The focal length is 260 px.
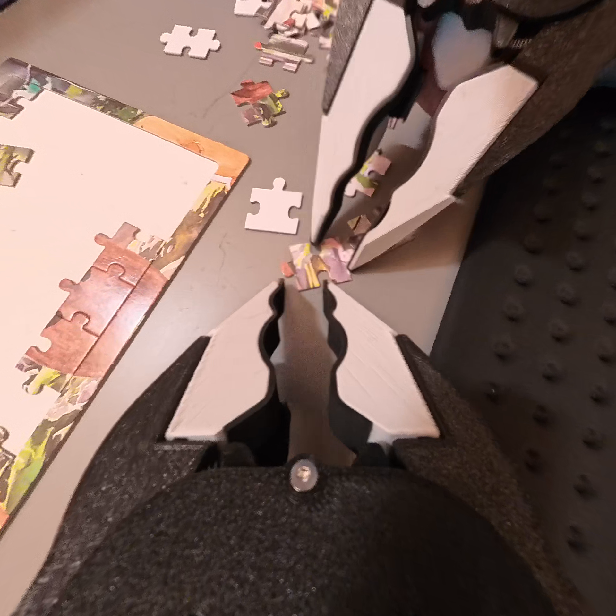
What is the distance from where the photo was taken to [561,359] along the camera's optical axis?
0.427 feet

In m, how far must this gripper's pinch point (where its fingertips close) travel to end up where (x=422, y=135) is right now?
0.15

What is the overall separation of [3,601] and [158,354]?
0.12 m

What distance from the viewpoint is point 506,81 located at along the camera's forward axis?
0.302 feet

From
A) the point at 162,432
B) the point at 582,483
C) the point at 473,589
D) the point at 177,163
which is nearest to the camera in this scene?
the point at 473,589

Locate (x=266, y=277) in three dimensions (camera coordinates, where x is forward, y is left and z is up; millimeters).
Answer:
(161, 26, 19)

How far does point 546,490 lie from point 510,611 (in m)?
0.12

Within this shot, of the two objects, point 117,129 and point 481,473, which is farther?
point 117,129

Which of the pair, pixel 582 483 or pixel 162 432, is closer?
pixel 162 432

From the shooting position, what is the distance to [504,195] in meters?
0.16

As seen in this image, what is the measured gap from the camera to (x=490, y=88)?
0.310 feet

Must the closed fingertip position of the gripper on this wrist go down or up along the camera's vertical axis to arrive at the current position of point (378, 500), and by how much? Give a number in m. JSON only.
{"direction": "down", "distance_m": 0.050}

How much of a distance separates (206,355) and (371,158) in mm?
176

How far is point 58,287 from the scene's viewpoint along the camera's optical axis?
15.6 centimetres

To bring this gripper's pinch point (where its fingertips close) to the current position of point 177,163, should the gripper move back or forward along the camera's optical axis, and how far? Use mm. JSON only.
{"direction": "forward", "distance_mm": 29}

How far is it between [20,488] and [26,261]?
127 mm

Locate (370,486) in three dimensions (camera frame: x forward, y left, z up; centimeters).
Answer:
(5.0, -1.2, -3.4)

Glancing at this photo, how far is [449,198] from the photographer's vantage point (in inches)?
4.50

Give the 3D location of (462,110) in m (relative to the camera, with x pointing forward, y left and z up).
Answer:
(0.100, -0.060, 0.077)

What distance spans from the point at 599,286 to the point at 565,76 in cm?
11.2

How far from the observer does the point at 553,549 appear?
0.11m

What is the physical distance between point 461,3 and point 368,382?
0.452 ft

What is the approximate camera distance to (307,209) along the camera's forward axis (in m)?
0.17

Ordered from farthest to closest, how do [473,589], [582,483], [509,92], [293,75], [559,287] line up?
[293,75] > [559,287] > [582,483] > [509,92] > [473,589]

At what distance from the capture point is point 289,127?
0.19 m

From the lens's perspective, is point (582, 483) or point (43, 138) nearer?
point (582, 483)

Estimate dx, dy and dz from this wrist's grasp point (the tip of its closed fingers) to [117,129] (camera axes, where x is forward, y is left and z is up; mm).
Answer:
(35, 138, 116)
